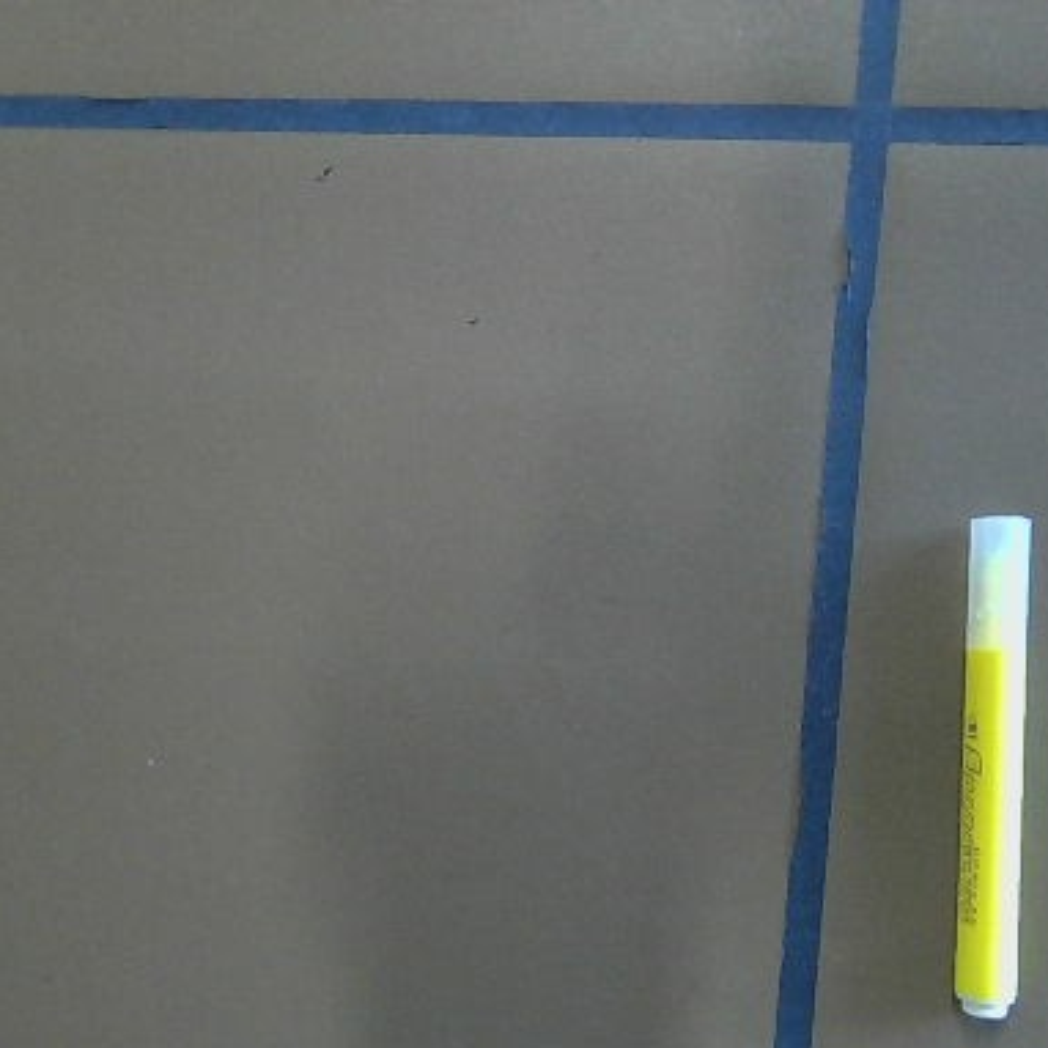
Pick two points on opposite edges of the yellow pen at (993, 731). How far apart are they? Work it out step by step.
True size ≈ 13.2 cm
Edge pixels: (984, 1019), (1000, 517)
Apparent size = √((1000 - 984)² + (1019 - 517)²) = 502 px
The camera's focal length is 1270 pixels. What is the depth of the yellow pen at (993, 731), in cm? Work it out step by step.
Distance from the camera = focal length × true size / apparent size = 1270 × 13.2 / 502 = 33.4 cm
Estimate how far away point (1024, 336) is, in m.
0.349
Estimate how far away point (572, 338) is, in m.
0.367
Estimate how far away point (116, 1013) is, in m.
0.381
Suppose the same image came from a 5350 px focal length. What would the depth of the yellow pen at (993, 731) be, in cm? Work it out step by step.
Distance from the camera = focal length × true size / apparent size = 5350 × 13.2 / 502 = 140.7 cm
